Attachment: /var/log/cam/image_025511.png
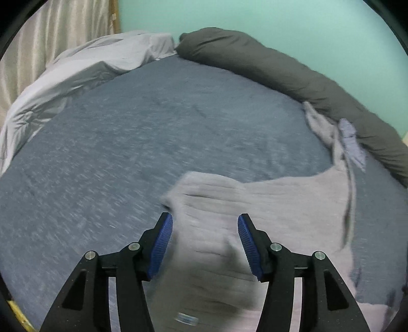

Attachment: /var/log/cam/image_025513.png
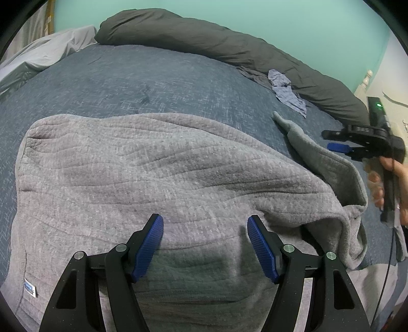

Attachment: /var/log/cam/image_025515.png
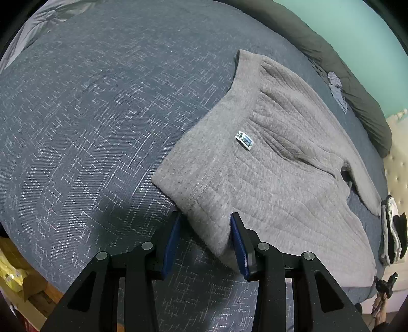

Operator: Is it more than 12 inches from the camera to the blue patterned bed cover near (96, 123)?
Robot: no
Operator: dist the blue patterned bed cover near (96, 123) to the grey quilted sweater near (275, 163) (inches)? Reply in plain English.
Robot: In the real scene, the blue patterned bed cover near (96, 123) and the grey quilted sweater near (275, 163) are separated by 7.9 inches, point to point.
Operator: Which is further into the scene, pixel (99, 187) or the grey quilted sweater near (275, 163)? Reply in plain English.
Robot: Between pixel (99, 187) and the grey quilted sweater near (275, 163), the one lying at greater depth is the grey quilted sweater near (275, 163).
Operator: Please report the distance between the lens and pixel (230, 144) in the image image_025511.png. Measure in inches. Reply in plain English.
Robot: As far as I can tell, pixel (230, 144) in the image image_025511.png is 12.5 inches from the camera.
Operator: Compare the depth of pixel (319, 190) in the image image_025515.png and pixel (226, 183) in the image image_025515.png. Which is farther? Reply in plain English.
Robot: Of the two, pixel (319, 190) in the image image_025515.png and pixel (226, 183) in the image image_025515.png, the farther is pixel (319, 190) in the image image_025515.png.
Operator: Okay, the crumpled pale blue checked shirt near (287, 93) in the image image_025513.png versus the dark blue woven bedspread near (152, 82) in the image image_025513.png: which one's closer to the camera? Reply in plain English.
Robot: Between the crumpled pale blue checked shirt near (287, 93) in the image image_025513.png and the dark blue woven bedspread near (152, 82) in the image image_025513.png, the one that comes first in depth is the dark blue woven bedspread.
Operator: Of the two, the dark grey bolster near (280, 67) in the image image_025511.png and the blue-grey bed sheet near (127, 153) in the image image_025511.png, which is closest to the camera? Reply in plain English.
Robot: Of the dark grey bolster near (280, 67) in the image image_025511.png and the blue-grey bed sheet near (127, 153) in the image image_025511.png, the shallower in depth is the blue-grey bed sheet.
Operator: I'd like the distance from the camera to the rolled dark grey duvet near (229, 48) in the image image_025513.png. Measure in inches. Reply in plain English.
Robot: The rolled dark grey duvet near (229, 48) in the image image_025513.png appears at a camera distance of 19.1 inches.
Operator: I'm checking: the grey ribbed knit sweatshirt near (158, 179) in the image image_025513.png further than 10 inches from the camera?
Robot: no
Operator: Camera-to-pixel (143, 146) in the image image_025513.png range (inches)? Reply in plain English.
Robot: The depth of pixel (143, 146) in the image image_025513.png is 5.7 inches.
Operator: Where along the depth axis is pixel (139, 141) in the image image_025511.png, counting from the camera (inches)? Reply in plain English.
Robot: The depth of pixel (139, 141) in the image image_025511.png is 11.3 inches.
